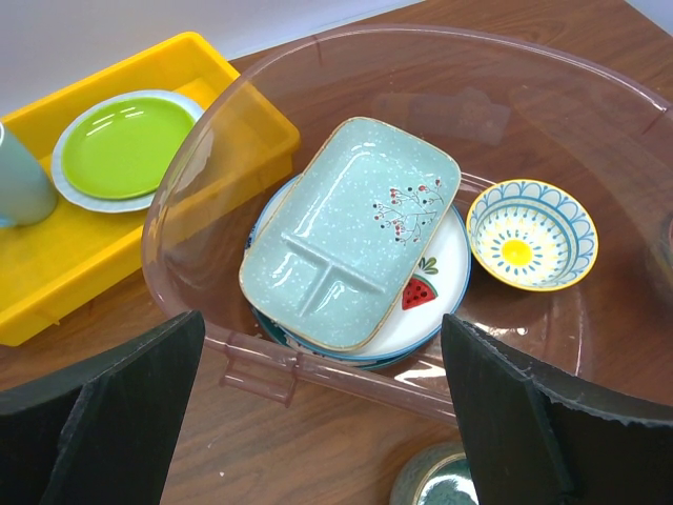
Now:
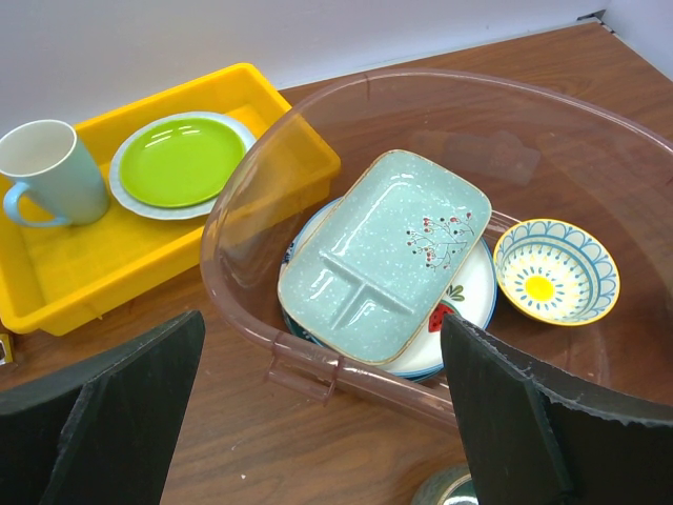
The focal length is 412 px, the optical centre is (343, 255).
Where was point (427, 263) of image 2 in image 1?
[396, 237]
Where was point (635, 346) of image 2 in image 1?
[616, 304]
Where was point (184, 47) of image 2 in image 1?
[120, 19]
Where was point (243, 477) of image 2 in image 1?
[222, 474]
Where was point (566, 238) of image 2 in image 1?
[541, 198]
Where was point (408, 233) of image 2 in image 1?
[375, 206]
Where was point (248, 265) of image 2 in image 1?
[204, 257]
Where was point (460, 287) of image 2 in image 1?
[432, 259]
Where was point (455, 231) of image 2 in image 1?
[424, 201]
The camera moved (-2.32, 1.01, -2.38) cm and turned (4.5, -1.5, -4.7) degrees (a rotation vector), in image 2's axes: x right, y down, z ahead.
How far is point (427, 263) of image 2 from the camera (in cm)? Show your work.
In image 1: (396, 237)
Lens distortion: small
Without the rotation = (396, 237) rotated by (-4.5, 1.5, 4.7) degrees = (407, 274)
Shift in x = 407 - 427 = -20 px
Pixels from centre = 407 - 343 = 64 px
Depth = (focal length * move right - pixels from centre * move ahead) / shift = (412 * (-2.32) - 64 * (-2.38)) / (-20) = (-955.84 - (-152.32)) / (-20) = -803.52 / (-20) = 40.2 cm
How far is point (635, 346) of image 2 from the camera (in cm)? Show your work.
In image 1: (616, 304)
Lens distortion: small
Without the rotation = (616, 304) rotated by (-4.5, 1.5, 4.7) degrees = (630, 362)
Shift in y = 362 - 346 = 16 px
Pixels from centre = 362 - 255 = 107 px
Depth = (focal length * move down - pixels from centre * move ahead) / shift = (412 * 1.01 - 107 * (-2.38)) / 16 = (416.12 - (-254.66)) / 16 = 670.78 / 16 = 41.9 cm
